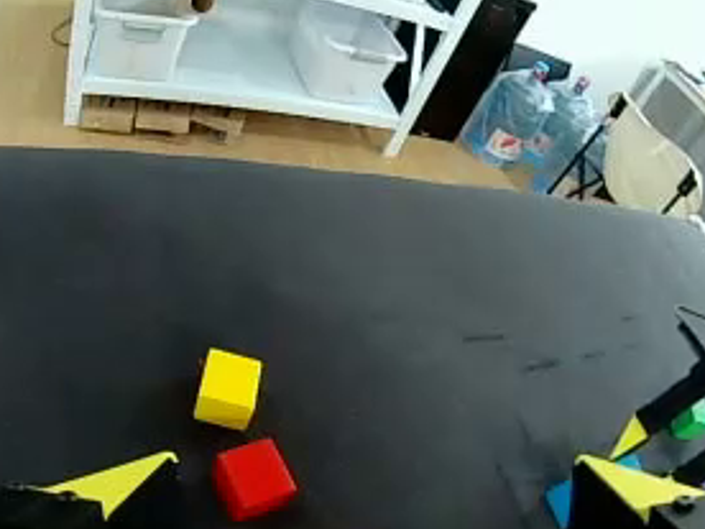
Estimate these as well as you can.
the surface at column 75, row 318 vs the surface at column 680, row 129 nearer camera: The surface at column 75, row 318
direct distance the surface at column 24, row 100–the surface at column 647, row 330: 1.77 metres
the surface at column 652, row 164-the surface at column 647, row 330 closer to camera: The surface at column 647, row 330
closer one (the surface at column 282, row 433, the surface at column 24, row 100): The surface at column 282, row 433
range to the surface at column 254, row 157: 1.66 metres
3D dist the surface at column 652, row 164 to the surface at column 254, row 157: 1.30 metres
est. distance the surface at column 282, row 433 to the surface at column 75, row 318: 0.14 metres
